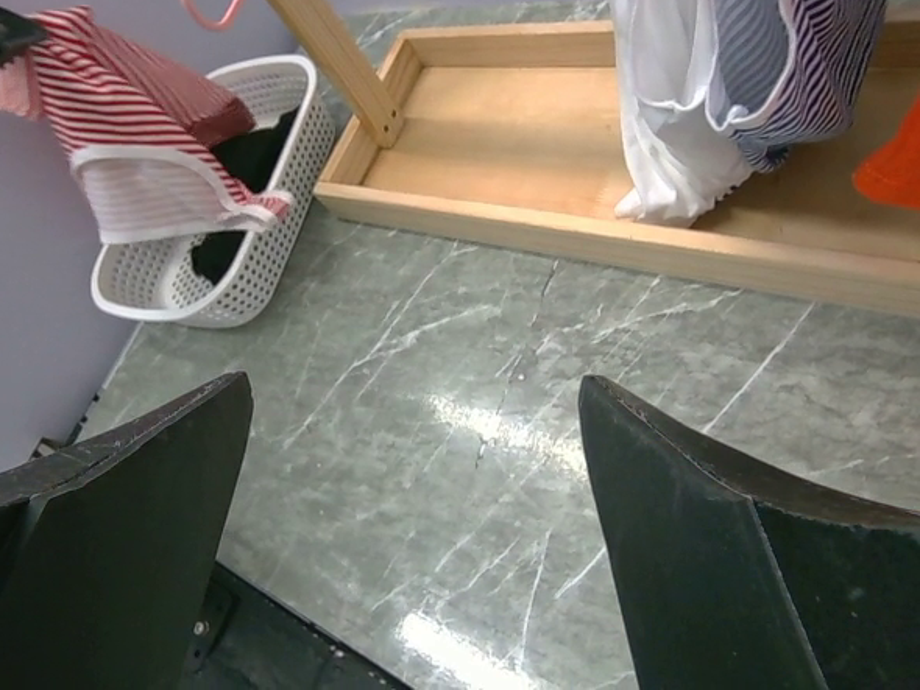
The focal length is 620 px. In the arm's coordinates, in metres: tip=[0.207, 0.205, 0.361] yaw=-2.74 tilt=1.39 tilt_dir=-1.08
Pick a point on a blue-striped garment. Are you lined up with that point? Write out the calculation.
Blue-striped garment: pixel (800, 5)
Where the gripper would land if lowered straight down: (648, 555)
Offset right in the image ≈ 0.137 m
Offset up in the image ≈ 0.197 m
Image right, in the arm's axes = (cos(yaw), sin(yaw)) = (cos(-2.74), sin(-2.74)) = (-0.920, -0.391)
Image up, in the arm's axes = (-sin(yaw), cos(yaw)) = (0.391, -0.920)
Move = offset right * image right + offset up * image up = 0.137 * (-0.920, -0.391) + 0.197 * (0.391, -0.920) = (-0.049, -0.235) m
Goal = tip + move = (0.207, 0.205) + (-0.049, -0.235) = (0.158, -0.030) m
Distance to move = sqrt((-0.049)^2 + (-0.235)^2) = 0.240 m
Lined up (within 0.02 m)? 0.240 >= 0.02, so no
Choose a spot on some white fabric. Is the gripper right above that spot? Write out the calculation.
White fabric: pixel (658, 106)
Where the gripper would land if lowered straight down: (648, 555)
Offset right in the image ≈ 0.070 m
Offset up in the image ≈ 0.179 m
Image right, in the arm's axes = (cos(yaw), sin(yaw)) = (cos(-2.74), sin(-2.74)) = (-0.920, -0.391)
Image up, in the arm's axes = (-sin(yaw), cos(yaw)) = (0.391, -0.920)
Move = offset right * image right + offset up * image up = 0.070 * (-0.920, -0.391) + 0.179 * (0.391, -0.920) = (0.006, -0.192) m
Goal = tip + move = (0.207, 0.205) + (0.006, -0.192) = (0.213, 0.013) m
Distance to move = sqrt(0.006^2 + (-0.192)^2) = 0.192 m
Lined up (within 0.02 m)? 0.192 >= 0.02, so no
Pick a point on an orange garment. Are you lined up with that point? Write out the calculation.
Orange garment: pixel (886, 176)
Where the gripper would land if lowered straight down: (648, 555)
Offset right in the image ≈ 0.168 m
Offset up in the image ≈ 0.155 m
Image right, in the arm's axes = (cos(yaw), sin(yaw)) = (cos(-2.74), sin(-2.74)) = (-0.920, -0.391)
Image up, in the arm's axes = (-sin(yaw), cos(yaw)) = (0.391, -0.920)
Move = offset right * image right + offset up * image up = 0.168 * (-0.920, -0.391) + 0.155 * (0.391, -0.920) = (-0.094, -0.208) m
Goal = tip + move = (0.207, 0.205) + (-0.094, -0.208) = (0.113, -0.003) m
Distance to move = sqrt((-0.094)^2 + (-0.208)^2) = 0.228 m
Lined up (within 0.02 m)? 0.228 >= 0.02, so no
